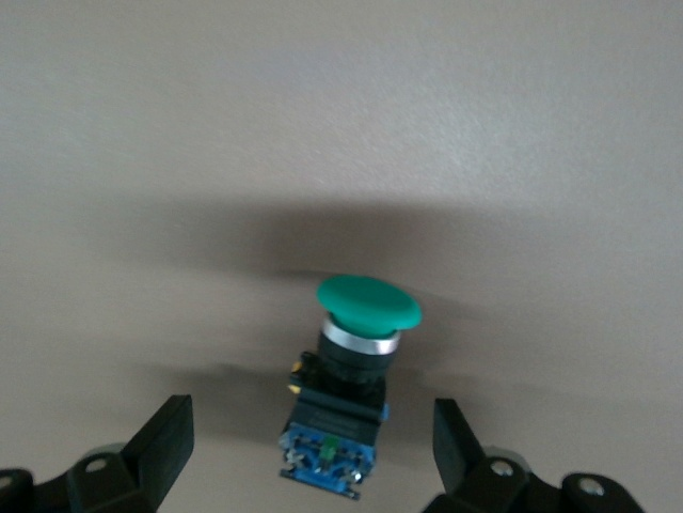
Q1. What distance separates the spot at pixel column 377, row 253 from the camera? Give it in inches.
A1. I'd say 6.6 in.

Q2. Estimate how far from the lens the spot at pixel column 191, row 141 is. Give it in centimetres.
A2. Maybe 16.8 cm.

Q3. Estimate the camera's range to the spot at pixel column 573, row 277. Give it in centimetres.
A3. 16.2 cm from the camera.

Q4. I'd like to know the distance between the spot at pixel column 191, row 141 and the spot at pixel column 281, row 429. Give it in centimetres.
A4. Approximately 13.0 cm.

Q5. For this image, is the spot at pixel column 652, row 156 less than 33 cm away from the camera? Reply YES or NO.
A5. YES

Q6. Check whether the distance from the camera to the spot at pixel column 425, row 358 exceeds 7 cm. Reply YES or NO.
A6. YES

